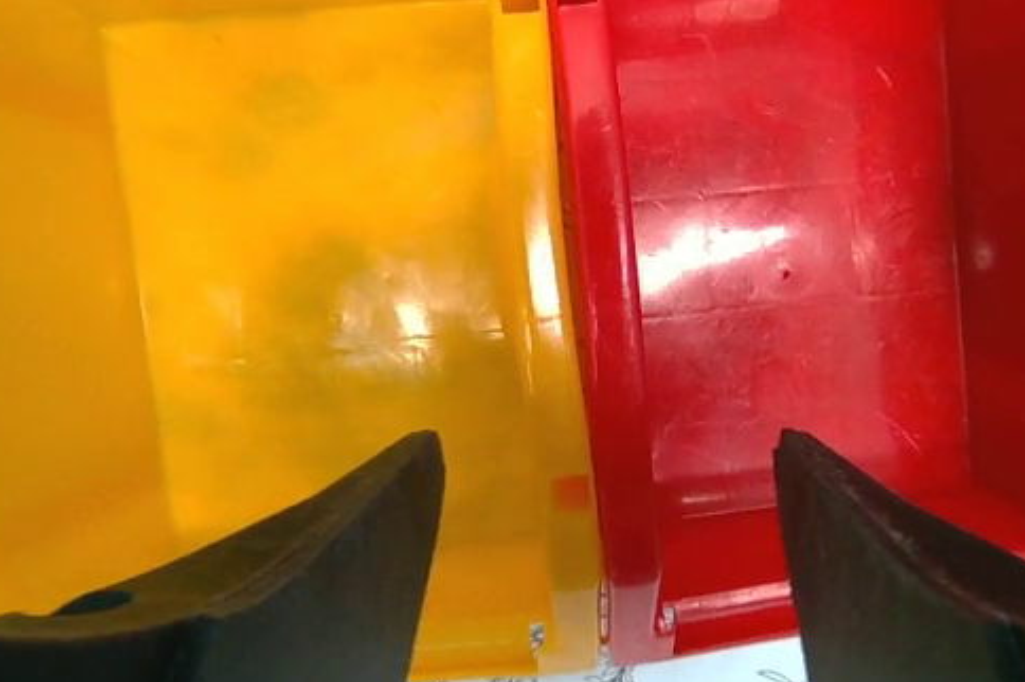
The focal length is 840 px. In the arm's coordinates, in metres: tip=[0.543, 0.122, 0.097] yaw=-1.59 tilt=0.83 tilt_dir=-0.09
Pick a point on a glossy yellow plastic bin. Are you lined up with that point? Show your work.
Glossy yellow plastic bin: pixel (248, 229)
Where the gripper would land, going straight down: (607, 452)
Error right in the image ~ -0.089 m
Error up in the image ~ 0.046 m
Image right, in the arm's axes = (cos(yaw), sin(yaw)) = (cos(-1.59), sin(-1.59)) = (-0.019, -1.000)
Image up, in the arm's axes = (-sin(yaw), cos(yaw)) = (1.000, -0.019)
Move = error right * image right + error up * image up = -0.089 * (-0.019, -1.000) + 0.046 * (1.000, -0.019) = (0.048, 0.088) m
Goal = tip + move = (0.543, 0.122) + (0.048, 0.088) = (0.591, 0.210) m
Distance to move = sqrt(0.048**2 + 0.088**2) = 0.100 m
Lined up (within 0.02 m)? 0.100 >= 0.02, so no
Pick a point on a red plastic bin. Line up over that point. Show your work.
Red plastic bin: pixel (879, 66)
Where the gripper would land, going straight down: (607, 452)
Error right in the image ~ 0.078 m
Error up in the image ~ 0.092 m
Image right, in the arm's axes = (cos(yaw), sin(yaw)) = (cos(-1.59), sin(-1.59)) = (-0.019, -1.000)
Image up, in the arm's axes = (-sin(yaw), cos(yaw)) = (1.000, -0.019)
Move = error right * image right + error up * image up = 0.078 * (-0.019, -1.000) + 0.092 * (1.000, -0.019) = (0.091, -0.080) m
Goal = tip + move = (0.543, 0.122) + (0.091, -0.080) = (0.634, 0.042) m
Distance to move = sqrt(0.091**2 + (-0.080)**2) = 0.121 m
Lined up before moving (within 0.02 m)? 0.121 >= 0.02, so no
